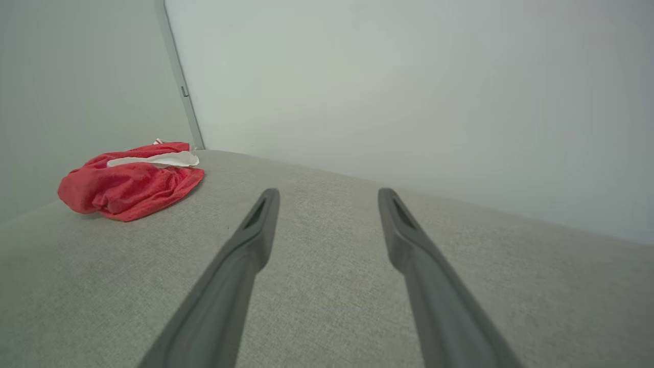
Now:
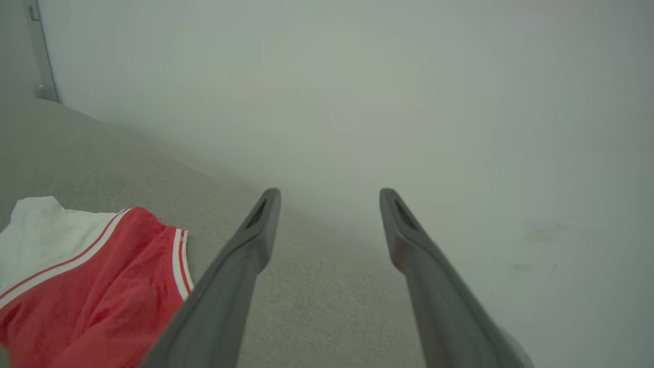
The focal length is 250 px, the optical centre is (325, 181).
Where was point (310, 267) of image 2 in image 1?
[548, 244]
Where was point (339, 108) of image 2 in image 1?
[495, 72]
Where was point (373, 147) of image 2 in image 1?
[551, 104]
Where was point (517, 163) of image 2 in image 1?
out of view
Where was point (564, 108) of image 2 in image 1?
out of view
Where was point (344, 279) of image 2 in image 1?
[599, 253]
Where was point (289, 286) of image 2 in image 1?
[541, 265]
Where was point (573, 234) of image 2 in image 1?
out of view
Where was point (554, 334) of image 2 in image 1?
out of view
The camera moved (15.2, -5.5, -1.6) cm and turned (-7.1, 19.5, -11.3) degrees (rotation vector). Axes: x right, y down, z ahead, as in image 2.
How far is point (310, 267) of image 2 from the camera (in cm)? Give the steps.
Same point in image 1: (548, 244)
Lens distortion: too large to triangulate
Depth: about 36.2 cm
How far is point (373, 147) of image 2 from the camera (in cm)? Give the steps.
Same point in image 1: (551, 104)
Lens distortion: too large to triangulate
Depth: about 51.4 cm
